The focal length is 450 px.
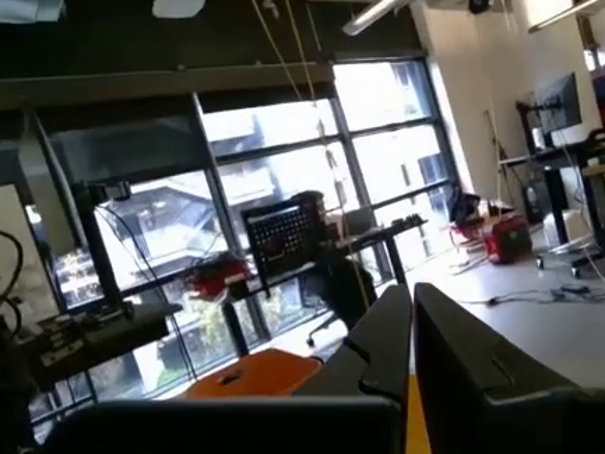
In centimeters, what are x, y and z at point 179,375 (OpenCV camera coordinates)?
(-88.3, 108.3, 345.9)

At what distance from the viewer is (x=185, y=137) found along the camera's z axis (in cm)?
385.1

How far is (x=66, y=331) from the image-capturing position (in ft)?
3.506

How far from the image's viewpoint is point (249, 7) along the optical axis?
13.497ft

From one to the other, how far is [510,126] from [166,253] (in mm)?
3882

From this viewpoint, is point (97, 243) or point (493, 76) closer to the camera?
point (97, 243)

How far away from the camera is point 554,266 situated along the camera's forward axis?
136.79 inches

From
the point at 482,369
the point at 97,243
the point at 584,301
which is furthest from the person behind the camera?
the point at 584,301

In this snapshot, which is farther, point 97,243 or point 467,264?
point 467,264

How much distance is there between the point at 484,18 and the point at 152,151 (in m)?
3.923

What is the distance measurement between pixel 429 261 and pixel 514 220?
941 millimetres

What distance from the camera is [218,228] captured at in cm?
396.5

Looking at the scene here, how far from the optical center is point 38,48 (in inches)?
129.58

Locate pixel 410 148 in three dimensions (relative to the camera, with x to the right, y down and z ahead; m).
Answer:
(1.207, -0.875, 4.952)

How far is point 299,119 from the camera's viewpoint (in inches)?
172.24

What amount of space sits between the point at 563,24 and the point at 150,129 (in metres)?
4.265

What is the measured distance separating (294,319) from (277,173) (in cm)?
132.2

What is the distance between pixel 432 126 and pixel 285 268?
10.892 feet

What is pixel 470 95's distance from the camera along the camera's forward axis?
4.914m

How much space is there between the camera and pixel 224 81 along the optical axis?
3950mm

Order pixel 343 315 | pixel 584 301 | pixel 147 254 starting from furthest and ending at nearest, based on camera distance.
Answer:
pixel 147 254
pixel 343 315
pixel 584 301

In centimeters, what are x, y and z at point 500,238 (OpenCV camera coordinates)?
(190.1, 10.8, 412.9)

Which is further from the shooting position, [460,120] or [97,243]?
[460,120]
